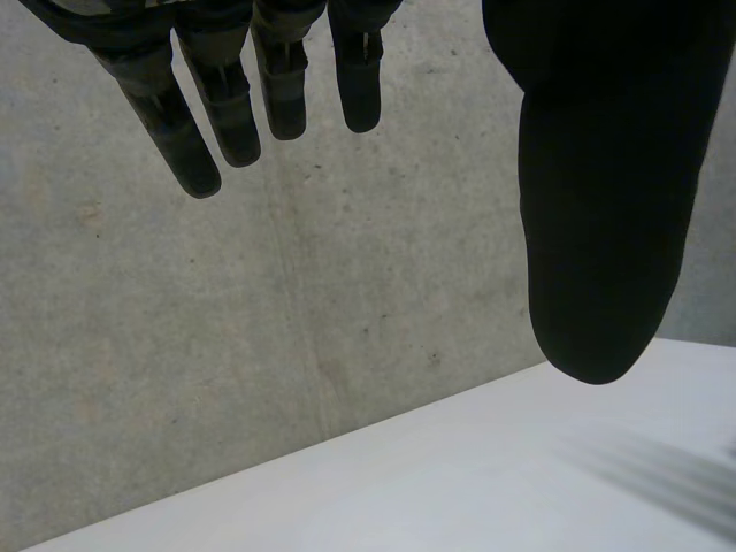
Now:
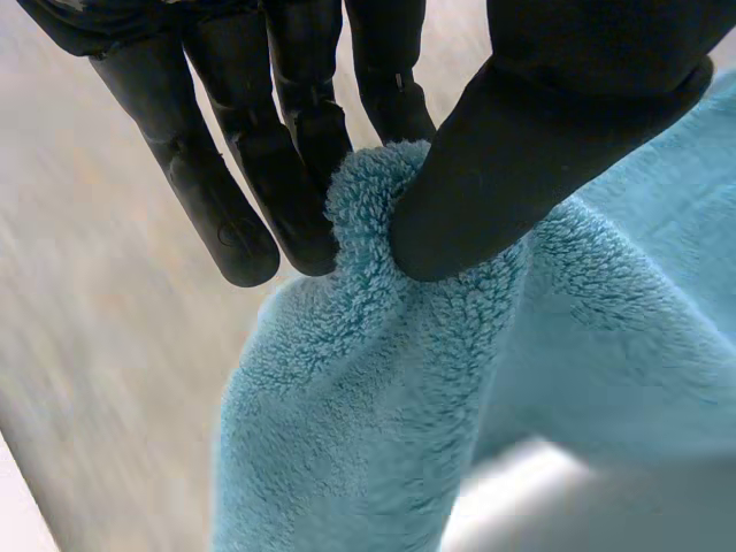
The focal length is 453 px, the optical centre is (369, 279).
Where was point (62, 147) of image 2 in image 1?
out of view
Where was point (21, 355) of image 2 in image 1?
out of view
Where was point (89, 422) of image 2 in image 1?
out of view
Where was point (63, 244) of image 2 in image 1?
out of view
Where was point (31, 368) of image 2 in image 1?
out of view
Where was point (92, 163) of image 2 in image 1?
out of view
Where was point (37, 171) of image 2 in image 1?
out of view
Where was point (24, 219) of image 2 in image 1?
out of view
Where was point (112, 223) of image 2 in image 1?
out of view
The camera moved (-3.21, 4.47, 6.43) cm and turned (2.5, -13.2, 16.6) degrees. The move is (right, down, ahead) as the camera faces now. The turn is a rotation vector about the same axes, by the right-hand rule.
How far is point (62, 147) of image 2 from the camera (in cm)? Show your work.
Match in image 1: out of view, so can't triangulate
Estimated depth: about 59.8 cm
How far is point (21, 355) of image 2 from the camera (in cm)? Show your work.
Match in image 1: out of view, so can't triangulate
Estimated depth: about 56.6 cm
